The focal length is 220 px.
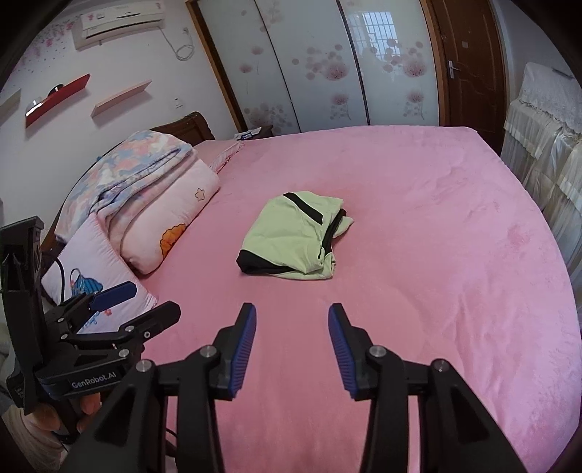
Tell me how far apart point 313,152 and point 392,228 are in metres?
0.707

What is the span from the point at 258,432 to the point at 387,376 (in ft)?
1.312

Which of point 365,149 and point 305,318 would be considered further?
point 365,149

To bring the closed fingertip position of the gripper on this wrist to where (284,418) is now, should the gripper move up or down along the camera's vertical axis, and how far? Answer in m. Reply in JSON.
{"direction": "down", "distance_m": 0.274}

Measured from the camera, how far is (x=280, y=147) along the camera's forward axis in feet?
4.211

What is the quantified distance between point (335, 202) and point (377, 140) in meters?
0.688

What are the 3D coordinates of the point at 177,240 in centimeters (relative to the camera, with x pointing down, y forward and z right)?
(-4.4, 86.1, -49.0)

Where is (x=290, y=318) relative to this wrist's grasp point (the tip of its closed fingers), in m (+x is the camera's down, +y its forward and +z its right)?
(0.113, 0.350, -0.004)

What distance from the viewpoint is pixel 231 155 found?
1.434 m

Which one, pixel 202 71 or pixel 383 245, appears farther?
pixel 202 71

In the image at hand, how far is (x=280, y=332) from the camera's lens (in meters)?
0.461

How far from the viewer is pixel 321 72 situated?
4.869 feet

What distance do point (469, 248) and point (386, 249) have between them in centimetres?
23.8

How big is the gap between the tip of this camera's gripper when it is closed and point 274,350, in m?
0.352

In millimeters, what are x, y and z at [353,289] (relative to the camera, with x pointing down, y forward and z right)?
(87, 485, 138)

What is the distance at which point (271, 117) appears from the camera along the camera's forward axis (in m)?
2.003

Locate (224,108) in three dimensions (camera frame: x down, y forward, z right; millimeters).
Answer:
(-1492, 1910, -704)

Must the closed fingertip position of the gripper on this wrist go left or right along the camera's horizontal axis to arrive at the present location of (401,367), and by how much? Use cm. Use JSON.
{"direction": "right", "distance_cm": 3.9}

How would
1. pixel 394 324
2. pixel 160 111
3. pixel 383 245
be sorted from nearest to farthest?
pixel 394 324 → pixel 383 245 → pixel 160 111

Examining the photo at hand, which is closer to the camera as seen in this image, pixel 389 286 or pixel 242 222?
pixel 389 286

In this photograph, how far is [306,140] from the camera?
126.2 centimetres

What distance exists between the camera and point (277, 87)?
1.718 m

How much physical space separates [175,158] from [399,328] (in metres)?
0.993

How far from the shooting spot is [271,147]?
1341 millimetres

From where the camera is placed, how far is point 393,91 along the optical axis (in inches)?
55.29

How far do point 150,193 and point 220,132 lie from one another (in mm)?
1538

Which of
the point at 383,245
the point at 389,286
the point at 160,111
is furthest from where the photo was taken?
the point at 160,111
